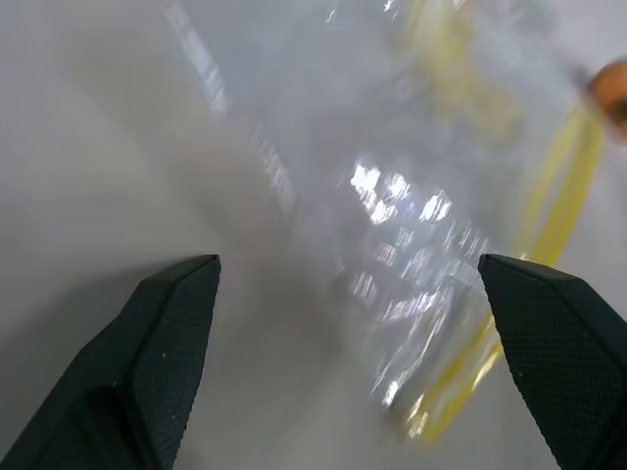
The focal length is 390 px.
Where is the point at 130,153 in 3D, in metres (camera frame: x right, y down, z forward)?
(-0.046, -0.022, 0.097)

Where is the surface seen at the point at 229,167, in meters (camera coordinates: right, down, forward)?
(-0.024, -0.020, 0.108)

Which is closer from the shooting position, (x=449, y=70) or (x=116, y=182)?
(x=116, y=182)

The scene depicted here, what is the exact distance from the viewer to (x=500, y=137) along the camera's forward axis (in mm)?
188

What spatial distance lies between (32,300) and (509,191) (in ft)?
0.59

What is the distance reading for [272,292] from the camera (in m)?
0.10

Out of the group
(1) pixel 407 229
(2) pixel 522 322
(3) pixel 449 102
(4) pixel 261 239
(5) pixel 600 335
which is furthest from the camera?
(3) pixel 449 102

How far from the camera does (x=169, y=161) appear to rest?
10.1 centimetres

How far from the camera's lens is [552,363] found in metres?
0.07

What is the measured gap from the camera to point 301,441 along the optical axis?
0.09m

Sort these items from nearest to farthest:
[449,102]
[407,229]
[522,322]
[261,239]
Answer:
[522,322], [261,239], [407,229], [449,102]

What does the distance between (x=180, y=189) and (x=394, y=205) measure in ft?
0.23

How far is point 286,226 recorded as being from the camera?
0.364 ft

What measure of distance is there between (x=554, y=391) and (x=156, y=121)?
109 millimetres

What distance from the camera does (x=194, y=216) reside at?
0.10m

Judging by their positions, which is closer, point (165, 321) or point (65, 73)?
point (165, 321)

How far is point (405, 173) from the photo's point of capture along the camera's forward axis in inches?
5.63

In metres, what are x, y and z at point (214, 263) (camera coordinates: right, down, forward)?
(-0.025, 0.006, 0.095)

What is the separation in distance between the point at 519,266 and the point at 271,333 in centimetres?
6.1

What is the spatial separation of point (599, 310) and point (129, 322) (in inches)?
3.13

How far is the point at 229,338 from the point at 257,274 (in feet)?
0.06

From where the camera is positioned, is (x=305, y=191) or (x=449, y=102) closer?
(x=305, y=191)

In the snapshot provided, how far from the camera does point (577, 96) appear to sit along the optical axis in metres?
0.27
